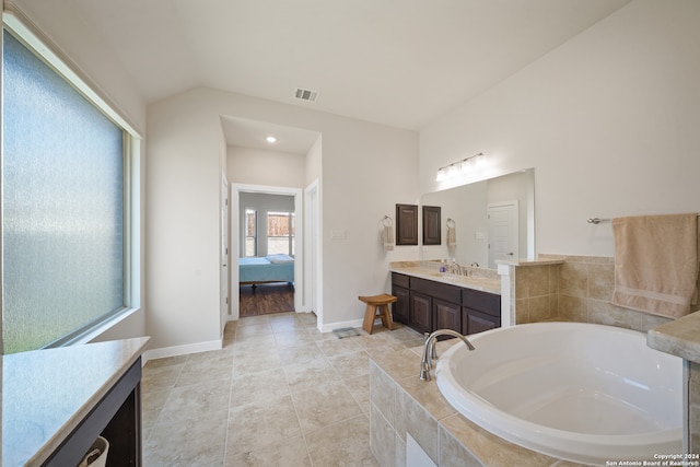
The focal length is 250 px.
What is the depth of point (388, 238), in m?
3.418
